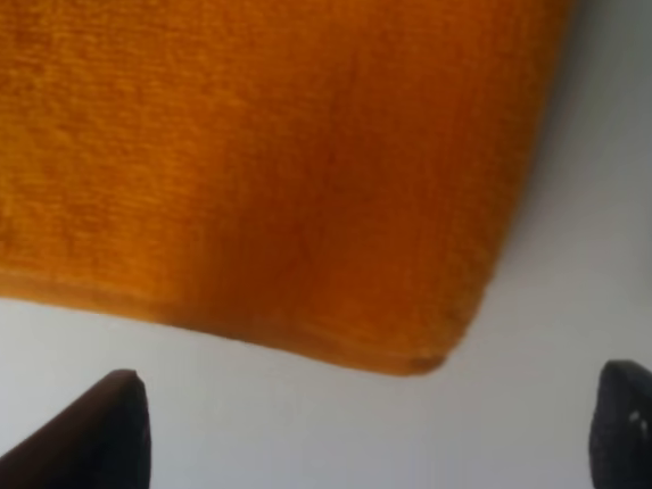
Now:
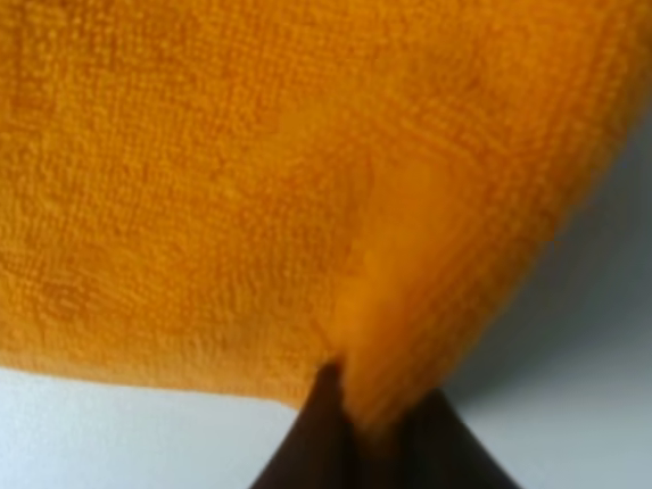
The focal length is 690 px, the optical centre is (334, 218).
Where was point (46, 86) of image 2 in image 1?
[46, 24]
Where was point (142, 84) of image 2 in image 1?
[131, 15]
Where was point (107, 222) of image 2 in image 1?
[111, 145]
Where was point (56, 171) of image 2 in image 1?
[61, 102]
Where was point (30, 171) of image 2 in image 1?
[38, 104]
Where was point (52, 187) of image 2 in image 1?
[59, 117]
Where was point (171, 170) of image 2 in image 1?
[163, 91]
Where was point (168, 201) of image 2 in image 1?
[164, 121]
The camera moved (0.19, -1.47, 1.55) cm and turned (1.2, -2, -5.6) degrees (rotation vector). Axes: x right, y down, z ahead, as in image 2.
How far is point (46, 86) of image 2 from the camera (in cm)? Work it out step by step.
In image 1: (46, 24)
Lens distortion: small
With the camera's turn undone = (46, 24) rotated by (-1.2, 2, 5.6) degrees = (95, 17)
Parallax in y = 17 - 86 = -69 px
Pixels from centre = 17 - 218 = -201 px
Depth = (focal length * move down - pixels from centre * move ahead) / parallax = (690 * (-1.47) - (-201) * 1.55) / (-69) = (-1014.3 - (-311.55)) / (-69) = -702.75 / (-69) = 10.2 cm
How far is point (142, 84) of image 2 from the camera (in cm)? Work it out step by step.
In image 1: (131, 15)
Lens distortion: small
With the camera's turn undone = (131, 15) rotated by (-1.2, 2, 5.6) degrees = (178, 15)
Parallax in y = 15 - 84 = -69 px
Pixels from centre = 15 - 218 = -203 px
Depth = (focal length * move down - pixels from centre * move ahead) / parallax = (690 * (-1.47) - (-203) * 1.55) / (-69) = (-1014.3 - (-314.65)) / (-69) = -699.65 / (-69) = 10.1 cm
